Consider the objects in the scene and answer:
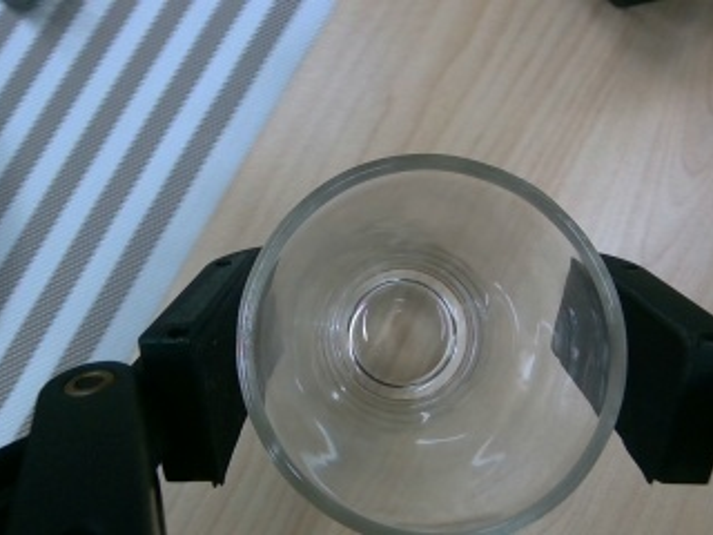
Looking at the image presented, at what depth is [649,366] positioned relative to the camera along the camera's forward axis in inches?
3.02

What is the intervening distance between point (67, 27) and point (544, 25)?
8.61 inches

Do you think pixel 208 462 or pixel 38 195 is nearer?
pixel 208 462

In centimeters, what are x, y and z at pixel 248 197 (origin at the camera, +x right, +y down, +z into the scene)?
(-4.6, -3.0, 21.1)

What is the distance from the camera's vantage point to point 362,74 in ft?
0.708

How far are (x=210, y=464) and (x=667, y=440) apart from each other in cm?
7.2

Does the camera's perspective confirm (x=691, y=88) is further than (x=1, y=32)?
No

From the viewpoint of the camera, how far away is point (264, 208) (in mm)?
210

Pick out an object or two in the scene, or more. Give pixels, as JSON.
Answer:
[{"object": "glass", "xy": [426, 335]}]

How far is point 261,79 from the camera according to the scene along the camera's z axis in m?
0.218

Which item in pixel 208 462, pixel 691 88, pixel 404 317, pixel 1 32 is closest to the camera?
pixel 208 462

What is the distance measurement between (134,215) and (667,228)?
0.746ft

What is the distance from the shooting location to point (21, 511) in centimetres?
5.0

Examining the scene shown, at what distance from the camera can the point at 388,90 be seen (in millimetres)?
214

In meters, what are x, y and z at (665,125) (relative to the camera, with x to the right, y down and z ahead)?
(0.134, -0.062, 0.204)

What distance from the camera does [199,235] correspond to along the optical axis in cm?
21.0

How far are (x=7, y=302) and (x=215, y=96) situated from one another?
125 mm

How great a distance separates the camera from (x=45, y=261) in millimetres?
212
